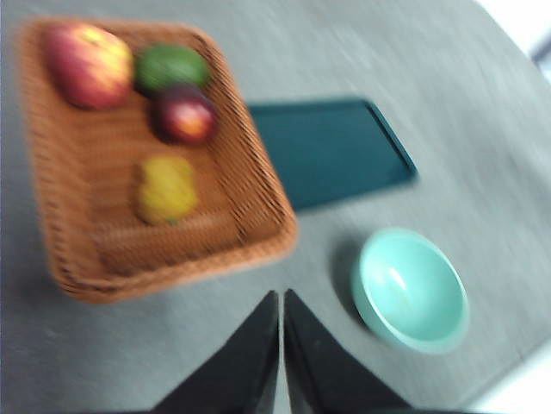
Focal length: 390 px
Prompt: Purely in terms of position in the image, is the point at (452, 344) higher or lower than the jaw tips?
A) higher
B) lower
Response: B

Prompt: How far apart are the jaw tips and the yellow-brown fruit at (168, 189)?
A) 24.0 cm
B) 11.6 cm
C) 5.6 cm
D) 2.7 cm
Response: A

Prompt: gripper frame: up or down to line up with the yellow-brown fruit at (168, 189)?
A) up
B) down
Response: B

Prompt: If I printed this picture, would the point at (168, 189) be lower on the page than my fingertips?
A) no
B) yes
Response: A

